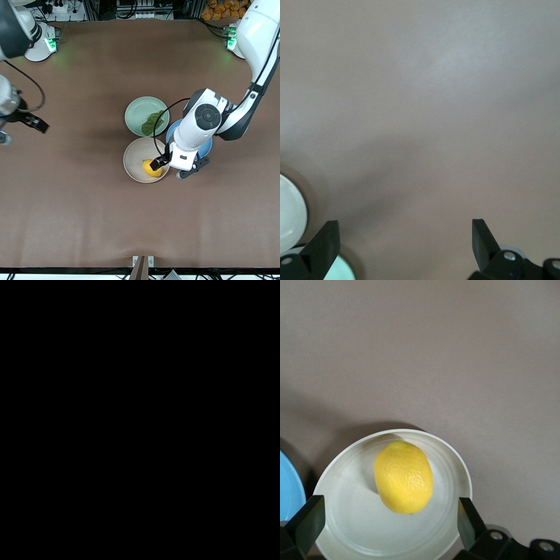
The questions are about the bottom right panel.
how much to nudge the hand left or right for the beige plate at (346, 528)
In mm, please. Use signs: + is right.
-63

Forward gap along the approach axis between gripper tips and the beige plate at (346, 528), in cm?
11

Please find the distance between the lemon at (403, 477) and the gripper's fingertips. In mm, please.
72

